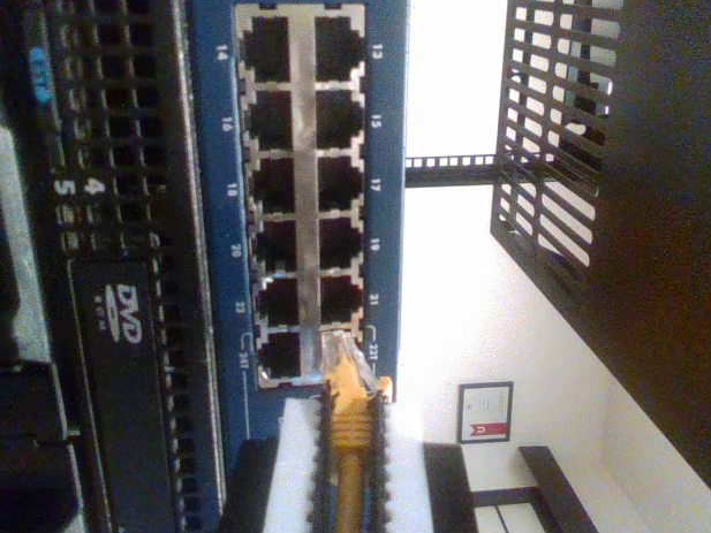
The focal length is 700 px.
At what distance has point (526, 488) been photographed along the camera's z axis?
416.1cm

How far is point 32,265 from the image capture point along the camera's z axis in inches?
5.51

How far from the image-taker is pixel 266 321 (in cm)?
16.6

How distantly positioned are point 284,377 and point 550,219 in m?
0.366

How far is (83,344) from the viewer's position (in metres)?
0.150

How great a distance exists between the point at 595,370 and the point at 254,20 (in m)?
4.188

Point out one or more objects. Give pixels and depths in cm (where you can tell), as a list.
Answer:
- blue switch (218, 334): 16.5 cm
- clear connector (337, 358)
- cable (348, 449)
- port block (304, 196): 15.4 cm

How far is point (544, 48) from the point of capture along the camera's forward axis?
0.494m

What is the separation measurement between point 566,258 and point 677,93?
6.72 inches

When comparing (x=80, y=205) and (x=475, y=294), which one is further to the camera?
(x=475, y=294)

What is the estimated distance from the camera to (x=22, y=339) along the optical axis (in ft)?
0.470

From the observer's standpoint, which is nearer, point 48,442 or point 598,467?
point 48,442

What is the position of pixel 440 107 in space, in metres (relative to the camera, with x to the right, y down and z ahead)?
(0.150, -0.280, 1.236)

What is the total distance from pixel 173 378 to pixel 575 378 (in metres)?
4.149

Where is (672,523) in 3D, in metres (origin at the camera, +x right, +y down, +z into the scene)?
(1.593, 1.292, 3.552)

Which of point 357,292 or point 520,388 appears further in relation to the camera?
point 520,388

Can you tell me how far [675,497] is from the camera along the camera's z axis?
3521 mm

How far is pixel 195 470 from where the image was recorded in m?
0.166
